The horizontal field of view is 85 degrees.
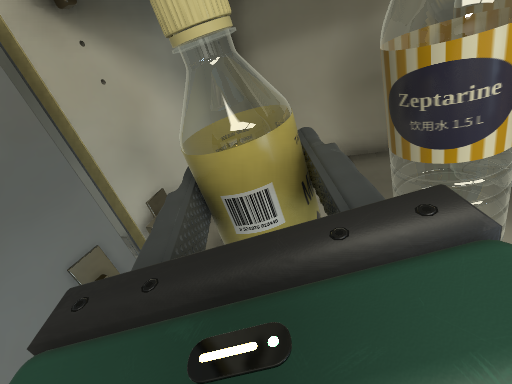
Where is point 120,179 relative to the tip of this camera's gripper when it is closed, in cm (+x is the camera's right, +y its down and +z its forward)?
(-12.5, 0.8, 7.7)

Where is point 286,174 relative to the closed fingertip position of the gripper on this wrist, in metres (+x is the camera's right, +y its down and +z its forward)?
(0.016, 0.012, -0.052)

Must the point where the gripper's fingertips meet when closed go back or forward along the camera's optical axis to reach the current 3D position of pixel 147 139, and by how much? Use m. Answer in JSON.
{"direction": "forward", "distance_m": 0.108}

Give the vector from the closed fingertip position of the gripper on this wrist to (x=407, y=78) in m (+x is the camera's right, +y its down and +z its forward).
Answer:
(0.105, -0.057, 0.006)

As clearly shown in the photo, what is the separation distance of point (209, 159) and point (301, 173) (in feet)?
0.155

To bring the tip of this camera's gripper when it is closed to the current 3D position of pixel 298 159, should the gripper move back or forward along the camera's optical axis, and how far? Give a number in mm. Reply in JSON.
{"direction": "back", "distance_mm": 46}

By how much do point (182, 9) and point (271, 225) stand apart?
3.88 inches

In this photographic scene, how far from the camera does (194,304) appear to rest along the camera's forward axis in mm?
63

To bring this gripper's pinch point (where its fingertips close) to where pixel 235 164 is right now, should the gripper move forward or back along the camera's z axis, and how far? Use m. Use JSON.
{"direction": "back", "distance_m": 0.062}

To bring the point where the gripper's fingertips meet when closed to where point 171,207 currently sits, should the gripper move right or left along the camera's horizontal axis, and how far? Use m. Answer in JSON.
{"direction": "left", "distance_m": 0.038}

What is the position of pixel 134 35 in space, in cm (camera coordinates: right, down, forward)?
(-12.4, -16.0, 28.7)

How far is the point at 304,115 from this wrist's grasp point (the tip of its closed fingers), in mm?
328

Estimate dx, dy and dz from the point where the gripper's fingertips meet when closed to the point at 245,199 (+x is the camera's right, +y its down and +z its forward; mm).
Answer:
(-3, 23, -54)

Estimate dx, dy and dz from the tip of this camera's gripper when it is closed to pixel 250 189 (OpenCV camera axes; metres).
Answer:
(-0.001, 0.019, -0.056)

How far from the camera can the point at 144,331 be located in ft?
0.198

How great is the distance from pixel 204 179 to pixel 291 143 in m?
0.045

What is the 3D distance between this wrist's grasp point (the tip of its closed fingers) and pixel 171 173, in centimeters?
16.6

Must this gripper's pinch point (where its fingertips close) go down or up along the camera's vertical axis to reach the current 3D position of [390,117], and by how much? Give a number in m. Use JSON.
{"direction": "up", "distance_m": 0.039}

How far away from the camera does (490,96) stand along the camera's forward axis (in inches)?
6.87

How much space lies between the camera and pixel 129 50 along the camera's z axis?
0.280 m
